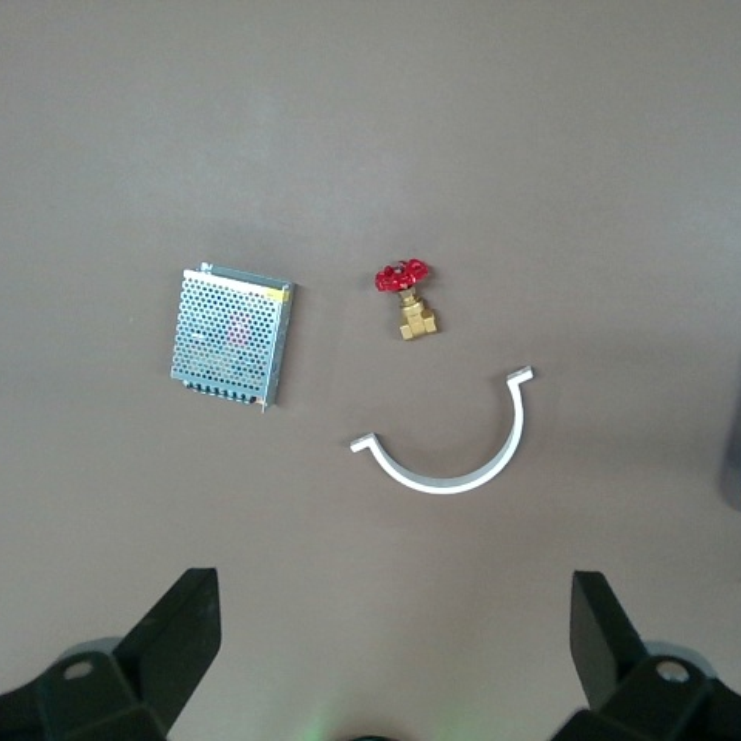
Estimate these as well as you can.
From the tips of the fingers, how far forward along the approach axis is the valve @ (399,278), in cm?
40.4 cm
